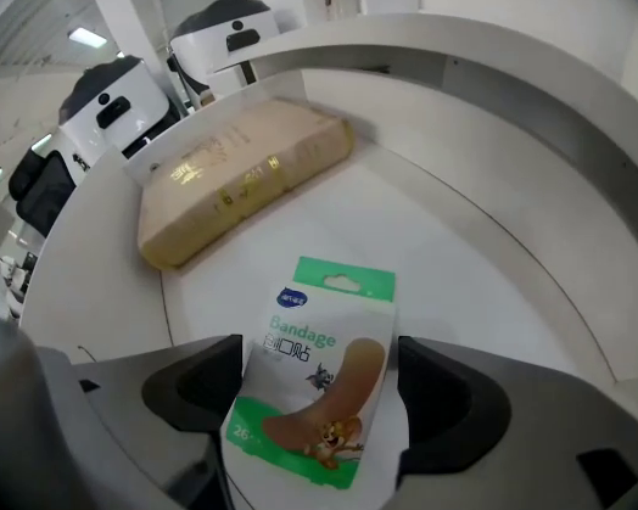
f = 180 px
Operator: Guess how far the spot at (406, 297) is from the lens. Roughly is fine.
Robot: 111 mm
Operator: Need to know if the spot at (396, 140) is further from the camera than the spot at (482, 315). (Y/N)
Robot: Y
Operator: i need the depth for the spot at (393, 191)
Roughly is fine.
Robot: 157 mm
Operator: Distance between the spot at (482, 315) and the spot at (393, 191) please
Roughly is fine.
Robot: 123 mm
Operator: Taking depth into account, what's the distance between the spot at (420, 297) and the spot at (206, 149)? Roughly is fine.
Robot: 250 mm
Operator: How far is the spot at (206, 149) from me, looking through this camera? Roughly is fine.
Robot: 172 mm
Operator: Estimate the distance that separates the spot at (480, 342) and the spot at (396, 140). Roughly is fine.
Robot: 180 mm
